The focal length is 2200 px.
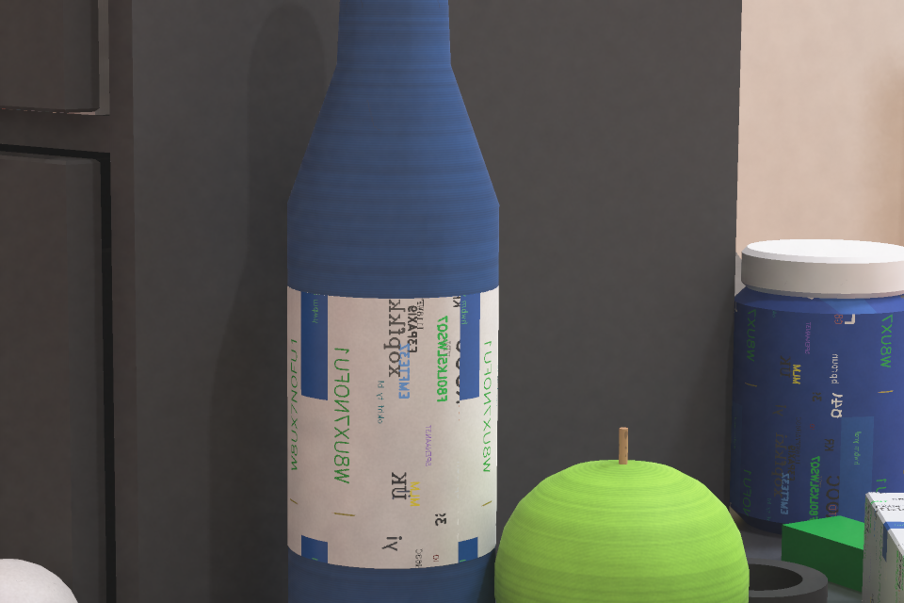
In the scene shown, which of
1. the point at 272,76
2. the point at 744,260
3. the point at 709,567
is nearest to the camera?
the point at 709,567

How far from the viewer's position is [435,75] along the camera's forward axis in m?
0.60

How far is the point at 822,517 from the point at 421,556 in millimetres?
242

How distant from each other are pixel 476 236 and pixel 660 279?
19.2 cm

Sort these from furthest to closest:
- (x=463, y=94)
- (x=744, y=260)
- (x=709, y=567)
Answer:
(x=744, y=260), (x=463, y=94), (x=709, y=567)

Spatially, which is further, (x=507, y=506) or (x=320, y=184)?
(x=507, y=506)

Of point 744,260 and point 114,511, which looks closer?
point 114,511

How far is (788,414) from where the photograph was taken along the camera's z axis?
0.80 m

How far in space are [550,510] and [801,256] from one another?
22.8cm

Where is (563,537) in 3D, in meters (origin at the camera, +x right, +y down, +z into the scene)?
(0.030, 0.064, 0.596)

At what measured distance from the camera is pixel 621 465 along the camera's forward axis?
0.62m

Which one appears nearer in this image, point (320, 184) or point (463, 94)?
point (320, 184)

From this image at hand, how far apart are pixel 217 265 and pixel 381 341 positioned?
0.200 ft

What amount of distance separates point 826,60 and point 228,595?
10.299ft

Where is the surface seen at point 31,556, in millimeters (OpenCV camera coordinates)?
(-121, 73, 632)

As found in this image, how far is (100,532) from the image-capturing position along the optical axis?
62.6cm

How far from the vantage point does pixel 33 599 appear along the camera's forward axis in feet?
1.93

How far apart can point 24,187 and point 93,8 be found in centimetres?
5.4

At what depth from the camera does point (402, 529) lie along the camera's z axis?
1.982ft

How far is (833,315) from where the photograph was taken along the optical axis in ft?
2.60

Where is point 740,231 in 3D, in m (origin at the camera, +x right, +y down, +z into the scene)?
(0.479, -0.116, 3.649)

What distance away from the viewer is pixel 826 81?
3.67m

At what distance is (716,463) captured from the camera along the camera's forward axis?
0.82m
